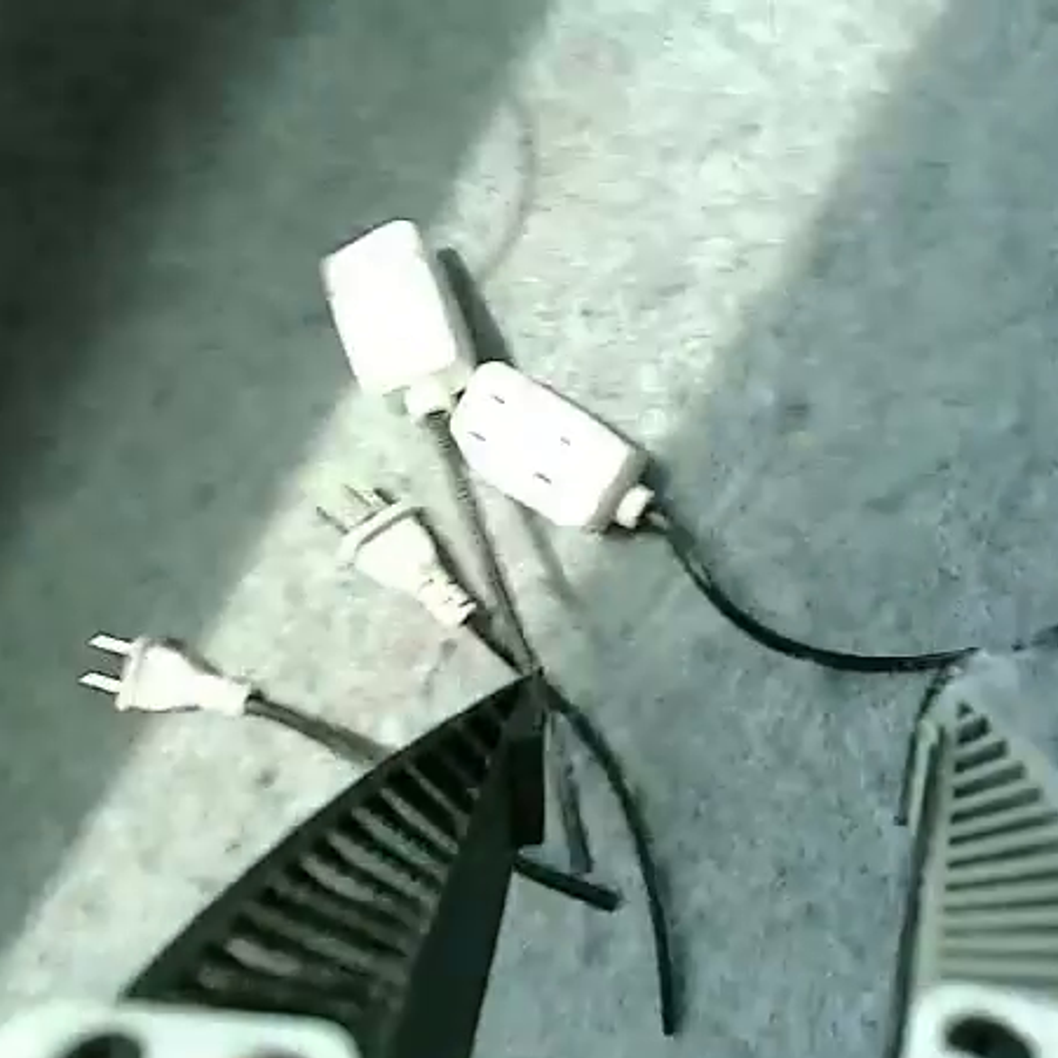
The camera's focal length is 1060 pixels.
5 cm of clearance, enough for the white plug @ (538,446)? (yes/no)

Yes

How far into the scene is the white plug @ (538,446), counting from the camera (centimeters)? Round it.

29 cm

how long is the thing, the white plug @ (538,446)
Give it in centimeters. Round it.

6 cm

